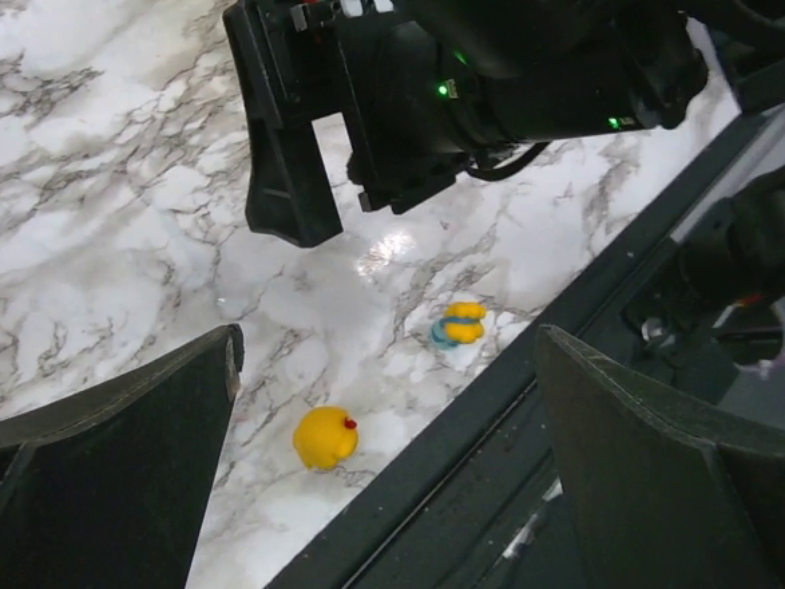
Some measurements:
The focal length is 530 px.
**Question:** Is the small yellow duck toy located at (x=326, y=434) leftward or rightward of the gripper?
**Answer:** From what I can see, left.

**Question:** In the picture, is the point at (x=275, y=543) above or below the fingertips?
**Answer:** In the picture, the point at (x=275, y=543) is below the fingertips.

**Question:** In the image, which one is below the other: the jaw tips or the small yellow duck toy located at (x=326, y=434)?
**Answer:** In the image, the small yellow duck toy located at (x=326, y=434) is below the jaw tips.

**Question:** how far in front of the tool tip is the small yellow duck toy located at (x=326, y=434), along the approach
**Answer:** The small yellow duck toy located at (x=326, y=434) is 5cm ahead.

